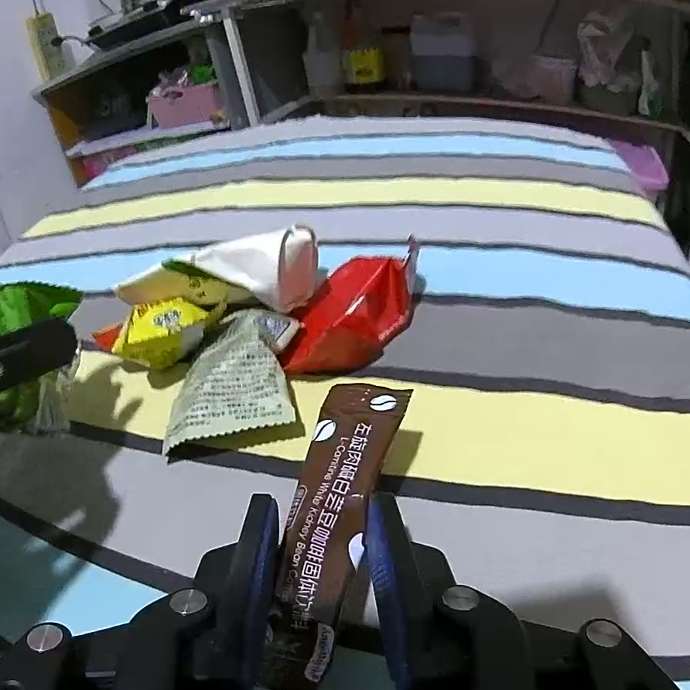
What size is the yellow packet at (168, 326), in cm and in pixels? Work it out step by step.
True size ≈ 3.5 cm
Endpoints: (148, 367), (183, 297)
Size in pixels = √((183 − 148)² + (367 − 297)²) = 78 px
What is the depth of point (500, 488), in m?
0.142
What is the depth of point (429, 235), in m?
0.256
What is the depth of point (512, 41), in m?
0.903
